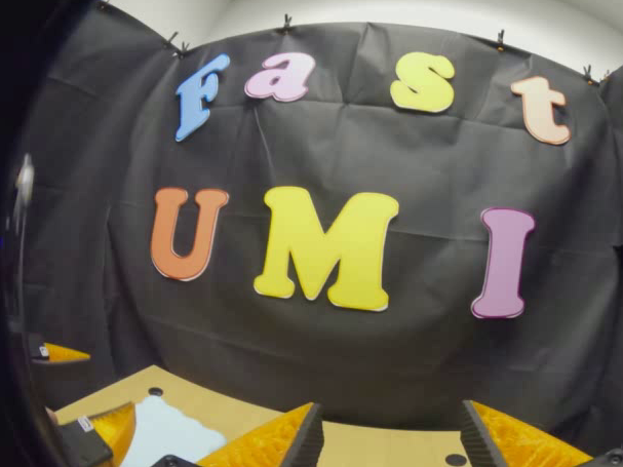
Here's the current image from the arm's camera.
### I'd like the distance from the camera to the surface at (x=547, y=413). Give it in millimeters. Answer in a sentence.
The range from the camera to the surface at (x=547, y=413) is 566 mm.

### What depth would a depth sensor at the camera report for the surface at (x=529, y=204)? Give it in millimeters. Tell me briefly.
The depth of the surface at (x=529, y=204) is 675 mm.

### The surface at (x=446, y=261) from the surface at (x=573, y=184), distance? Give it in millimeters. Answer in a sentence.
Measured point to point, the surface at (x=446, y=261) and the surface at (x=573, y=184) are 478 mm apart.

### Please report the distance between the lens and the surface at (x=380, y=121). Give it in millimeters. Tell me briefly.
The camera depth at the surface at (x=380, y=121) is 813 mm.

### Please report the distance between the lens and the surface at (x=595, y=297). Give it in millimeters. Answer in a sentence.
By my estimate, the surface at (x=595, y=297) is 605 mm from the camera.

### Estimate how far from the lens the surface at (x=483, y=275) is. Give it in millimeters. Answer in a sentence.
From the viewpoint of this photo, the surface at (x=483, y=275) is 668 mm away.

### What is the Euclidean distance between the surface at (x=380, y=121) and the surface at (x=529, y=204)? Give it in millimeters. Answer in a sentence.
The actual distance between the surface at (x=380, y=121) and the surface at (x=529, y=204) is close to 476 mm.

